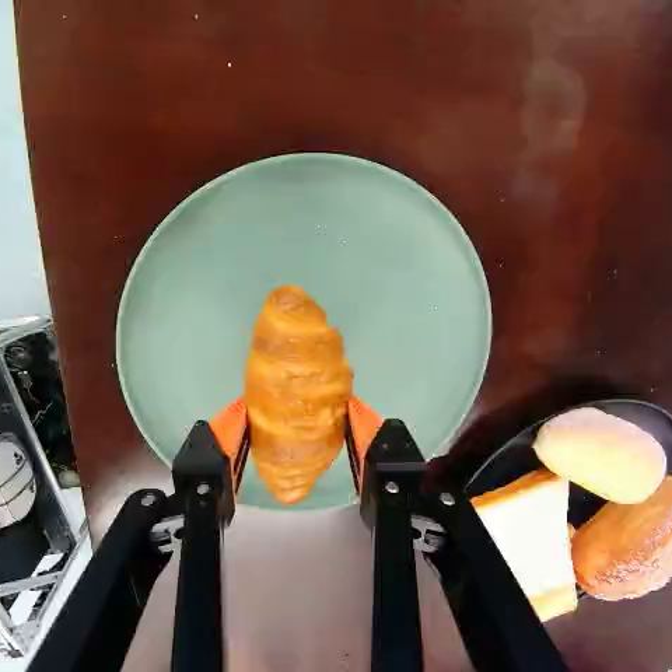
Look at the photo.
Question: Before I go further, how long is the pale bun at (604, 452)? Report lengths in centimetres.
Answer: 9.9 centimetres, roughly.

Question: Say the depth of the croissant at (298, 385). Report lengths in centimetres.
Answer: Maybe 15.6 centimetres.

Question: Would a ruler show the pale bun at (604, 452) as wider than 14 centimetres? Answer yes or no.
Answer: no

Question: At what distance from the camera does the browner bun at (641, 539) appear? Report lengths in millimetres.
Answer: It's about 270 millimetres away.

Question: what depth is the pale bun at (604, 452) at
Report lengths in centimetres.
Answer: Its depth is about 23.8 centimetres.

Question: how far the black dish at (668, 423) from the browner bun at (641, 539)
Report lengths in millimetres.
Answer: roughly 107 millimetres

